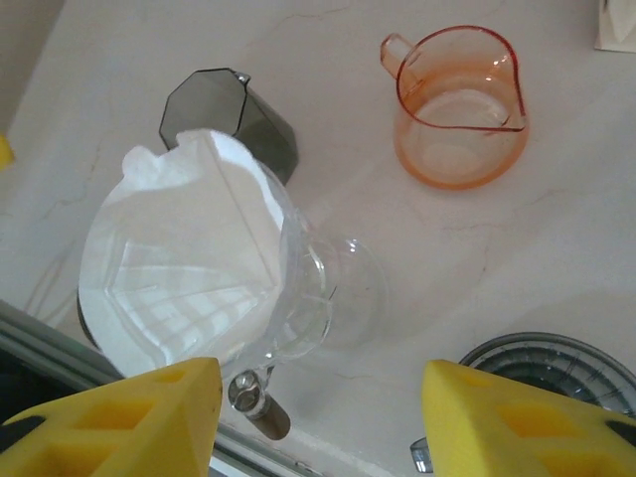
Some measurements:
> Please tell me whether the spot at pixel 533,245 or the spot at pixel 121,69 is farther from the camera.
The spot at pixel 121,69 is farther.
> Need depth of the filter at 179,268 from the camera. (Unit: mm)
Estimated at 195 mm.
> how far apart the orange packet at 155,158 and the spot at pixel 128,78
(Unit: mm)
I can't find the orange packet in this picture.
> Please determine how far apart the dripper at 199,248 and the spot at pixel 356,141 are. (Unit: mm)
215 mm
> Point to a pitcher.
457,109
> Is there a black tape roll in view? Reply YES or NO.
NO
